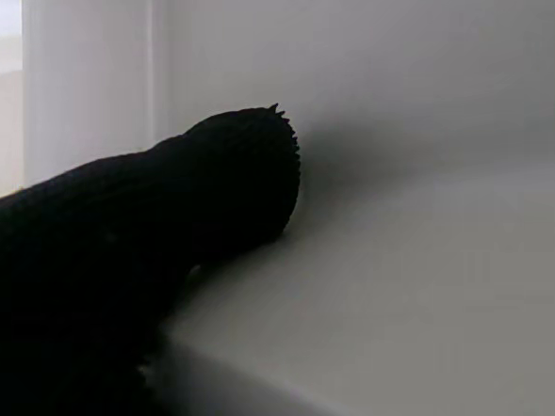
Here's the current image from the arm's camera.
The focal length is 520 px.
How far is pixel (407, 1) from where the picture was taken? Give it in m. Just the number.
Answer:
0.099
Pick the farther one: pixel (503, 19) or pixel (220, 92).
Answer:
pixel (220, 92)
Does the gap between the lens and pixel (220, 51) exceed 0.3 meters? Reply YES or NO.
Answer:
NO.
Estimate the camera's range to pixel (100, 100). Give it in m. Just the number.
Answer:
0.160
Depth-wise, pixel (21, 172) or pixel (174, 9): which comes first?
Answer:
pixel (174, 9)
